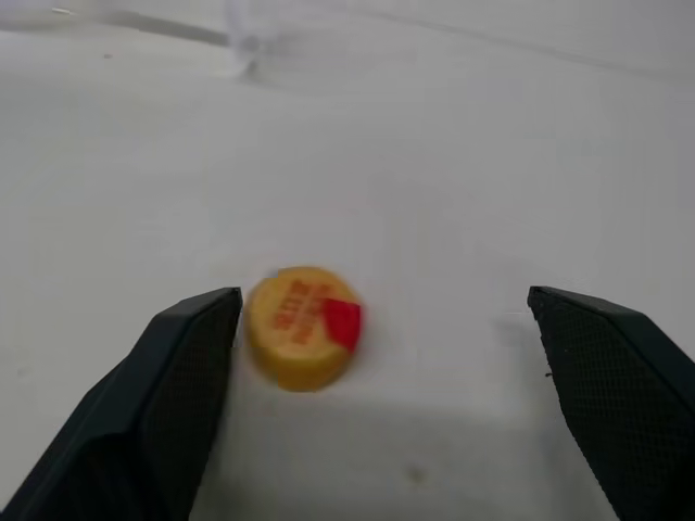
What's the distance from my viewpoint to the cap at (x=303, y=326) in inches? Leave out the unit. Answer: 3.7
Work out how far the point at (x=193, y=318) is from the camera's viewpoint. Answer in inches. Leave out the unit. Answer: 2.9
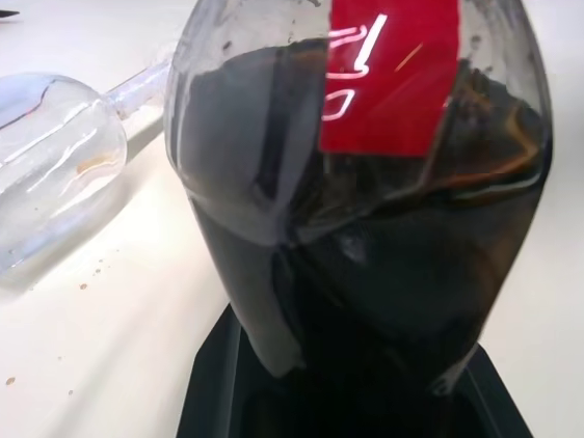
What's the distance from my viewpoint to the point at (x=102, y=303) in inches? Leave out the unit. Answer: 6.6
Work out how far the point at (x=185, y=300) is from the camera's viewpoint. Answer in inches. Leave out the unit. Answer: 6.6
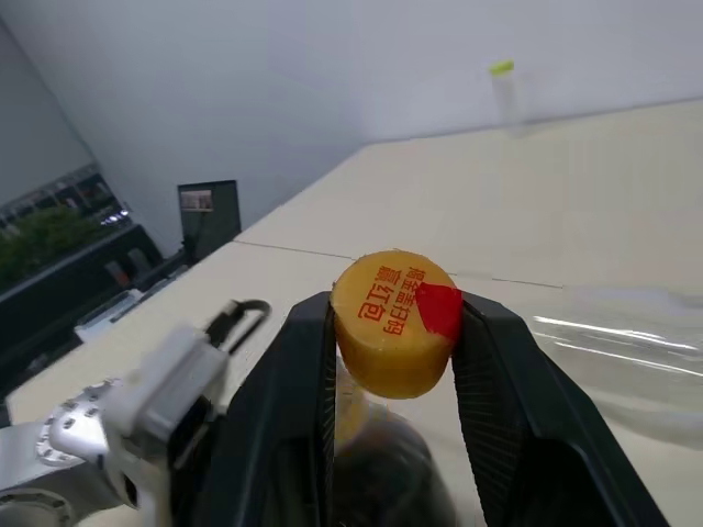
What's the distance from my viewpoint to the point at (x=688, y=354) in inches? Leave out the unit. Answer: 10.2
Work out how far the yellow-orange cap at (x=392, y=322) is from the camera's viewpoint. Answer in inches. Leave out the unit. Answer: 3.4
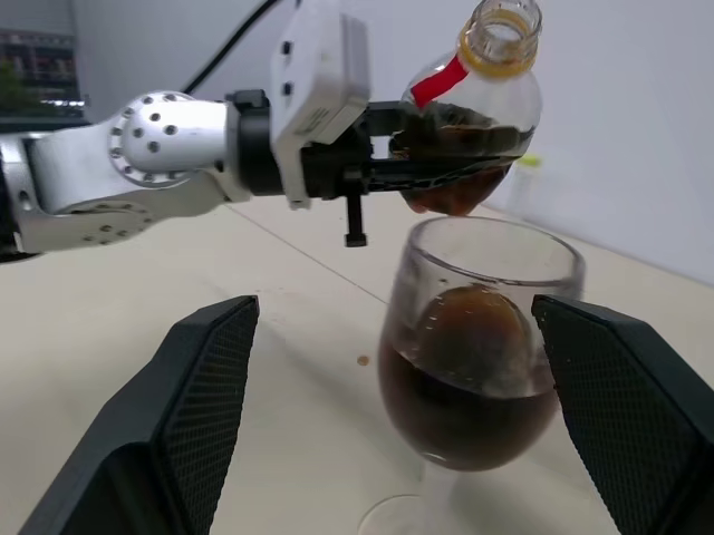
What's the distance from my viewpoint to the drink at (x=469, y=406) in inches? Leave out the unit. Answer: 6.1
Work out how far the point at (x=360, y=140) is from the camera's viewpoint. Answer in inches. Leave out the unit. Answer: 8.2
